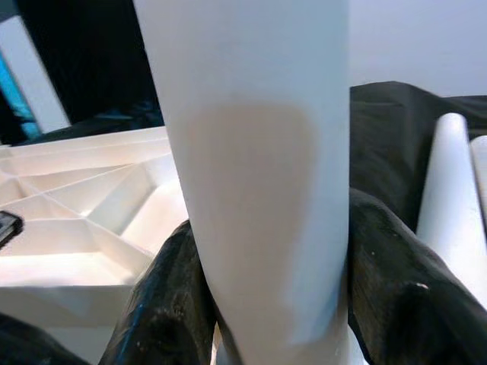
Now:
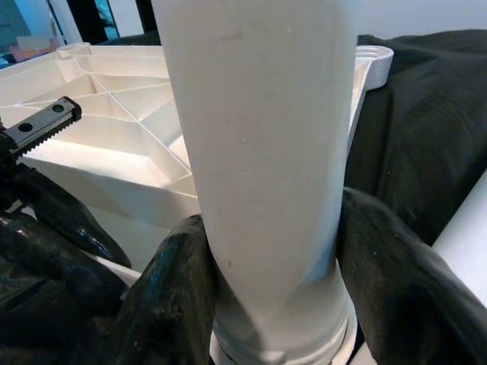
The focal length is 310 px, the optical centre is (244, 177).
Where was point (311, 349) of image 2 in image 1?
out of view
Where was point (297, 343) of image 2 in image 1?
out of view
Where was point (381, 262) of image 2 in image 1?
on the gripper
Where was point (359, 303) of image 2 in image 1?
on the gripper
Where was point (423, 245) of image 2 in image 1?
on the gripper
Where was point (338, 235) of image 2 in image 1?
on the gripper
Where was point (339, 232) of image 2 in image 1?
on the gripper
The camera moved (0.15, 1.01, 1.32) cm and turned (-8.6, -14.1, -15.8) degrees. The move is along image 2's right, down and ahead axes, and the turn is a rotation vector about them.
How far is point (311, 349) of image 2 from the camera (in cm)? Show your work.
Match in image 1: out of view, so can't triangulate
Estimated depth ~ 9.0 cm
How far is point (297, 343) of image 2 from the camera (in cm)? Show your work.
Match in image 1: out of view, so can't triangulate
Estimated depth ~ 8.8 cm
